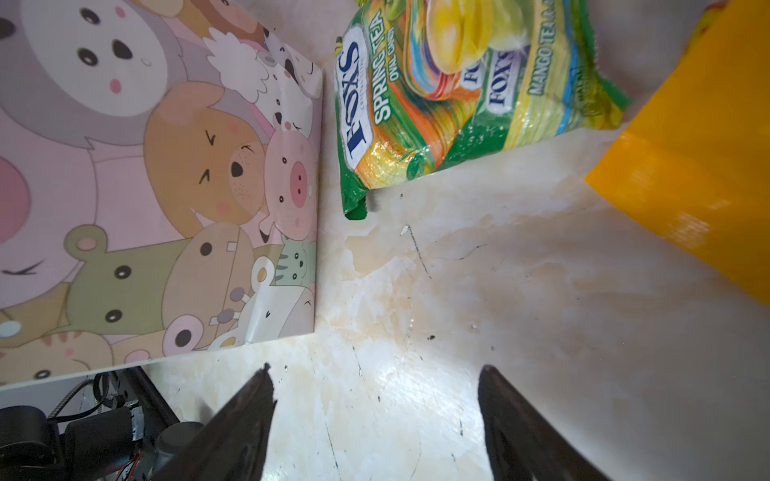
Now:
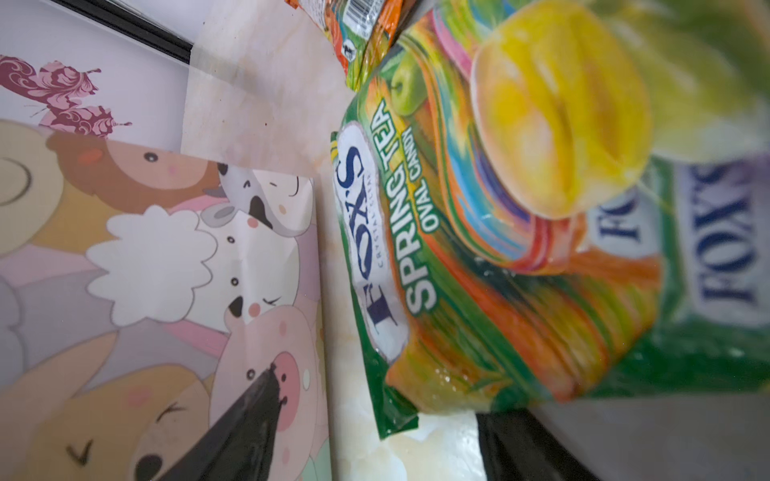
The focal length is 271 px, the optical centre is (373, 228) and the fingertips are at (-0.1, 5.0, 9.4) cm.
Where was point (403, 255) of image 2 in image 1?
[376, 96]
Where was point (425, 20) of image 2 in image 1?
out of view
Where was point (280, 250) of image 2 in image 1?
[302, 100]
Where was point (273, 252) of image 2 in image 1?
[299, 99]
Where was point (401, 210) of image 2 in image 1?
[379, 73]
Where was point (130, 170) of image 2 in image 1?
[215, 4]
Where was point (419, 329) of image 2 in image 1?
[379, 131]
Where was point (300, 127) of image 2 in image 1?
[310, 34]
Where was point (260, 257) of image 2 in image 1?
[291, 98]
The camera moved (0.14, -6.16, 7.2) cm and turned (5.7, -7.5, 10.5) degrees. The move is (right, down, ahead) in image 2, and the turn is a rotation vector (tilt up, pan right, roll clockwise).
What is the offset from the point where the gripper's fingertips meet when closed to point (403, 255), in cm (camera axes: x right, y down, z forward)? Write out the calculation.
Match in image 1: (376, 96)
Lens distortion: small, but non-square pixels can throw off triangulation
Depth by eye ≈ 8.3 cm
Right of the camera = (x - centre x) × depth / focal length = (403 - 373) × 8.3 / 271 = 0.9 cm
Down from the camera = (y - centre y) × depth / focal length = (255 - 228) × 8.3 / 271 = 0.8 cm
Offset = (right, down, depth) - fingertips = (0.9, 0.8, 8.3) - (-0.1, 5.0, 9.4) = (1.0, -4.2, -1.1) cm
Between the fingers? no
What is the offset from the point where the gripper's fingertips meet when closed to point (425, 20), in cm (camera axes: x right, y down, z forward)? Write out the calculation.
Match in image 1: out of view, so can't triangulate
Depth by eye ≈ 9.2 cm
Right of the camera ≈ 1.8 cm
Down from the camera ≈ -6.6 cm
Offset = (right, down, depth) - fingertips = (1.8, -6.6, 9.2) - (-0.1, 5.0, 9.4) = (1.9, -11.6, -0.2) cm
Between the fingers? no
